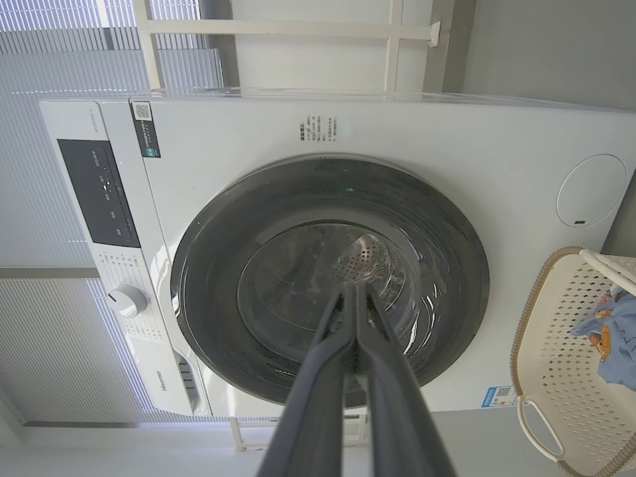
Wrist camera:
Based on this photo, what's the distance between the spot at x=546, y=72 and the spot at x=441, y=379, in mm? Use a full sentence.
The vector from the spot at x=546, y=72 to the spot at x=441, y=379 has a length of 660 mm.
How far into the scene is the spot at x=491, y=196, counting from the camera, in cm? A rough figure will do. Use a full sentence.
Along the camera's viewing axis, the spot at x=491, y=196 is 44 cm out.
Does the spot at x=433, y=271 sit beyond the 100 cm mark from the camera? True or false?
false
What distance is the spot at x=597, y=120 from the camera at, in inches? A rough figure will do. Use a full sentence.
The estimated depth of the spot at x=597, y=120 from the camera is 15 in.
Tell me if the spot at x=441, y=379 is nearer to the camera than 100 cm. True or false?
true
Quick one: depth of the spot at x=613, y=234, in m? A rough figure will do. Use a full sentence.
The spot at x=613, y=234 appears at a camera distance of 0.48 m.
